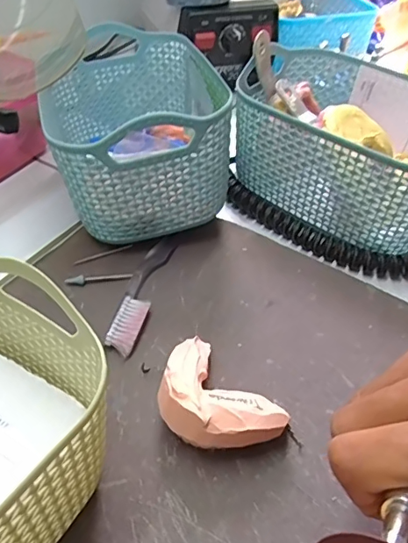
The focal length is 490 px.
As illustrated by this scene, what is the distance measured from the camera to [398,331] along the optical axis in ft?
1.006

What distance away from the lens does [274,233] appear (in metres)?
0.367

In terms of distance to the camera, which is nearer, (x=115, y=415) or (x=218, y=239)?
(x=115, y=415)

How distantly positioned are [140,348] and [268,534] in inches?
4.67

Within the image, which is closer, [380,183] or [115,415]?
[115,415]

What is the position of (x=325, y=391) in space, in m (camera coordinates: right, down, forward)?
(0.068, 0.067, 0.275)

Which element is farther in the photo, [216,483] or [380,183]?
[380,183]

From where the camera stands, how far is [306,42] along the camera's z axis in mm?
530

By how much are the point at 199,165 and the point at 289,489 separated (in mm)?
188

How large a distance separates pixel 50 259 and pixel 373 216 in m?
0.215

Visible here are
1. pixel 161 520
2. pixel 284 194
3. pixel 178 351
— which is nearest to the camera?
pixel 161 520

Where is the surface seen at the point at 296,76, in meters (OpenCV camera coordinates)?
(0.076, -0.162, 0.419)

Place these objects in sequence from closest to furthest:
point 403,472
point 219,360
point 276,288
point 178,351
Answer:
point 403,472, point 178,351, point 219,360, point 276,288

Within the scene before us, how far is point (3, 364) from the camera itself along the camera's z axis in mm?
233

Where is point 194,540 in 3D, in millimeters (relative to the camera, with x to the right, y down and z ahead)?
(-4, 119, 215)

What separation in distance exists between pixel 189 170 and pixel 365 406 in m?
0.180

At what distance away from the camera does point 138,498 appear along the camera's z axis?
0.225 metres

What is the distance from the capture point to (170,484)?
0.231 m

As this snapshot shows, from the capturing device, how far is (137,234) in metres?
0.328

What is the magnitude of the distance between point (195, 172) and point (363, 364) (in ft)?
0.500

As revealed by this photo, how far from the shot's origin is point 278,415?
0.238m

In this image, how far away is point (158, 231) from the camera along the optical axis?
33.1 centimetres

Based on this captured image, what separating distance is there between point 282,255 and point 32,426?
204 mm
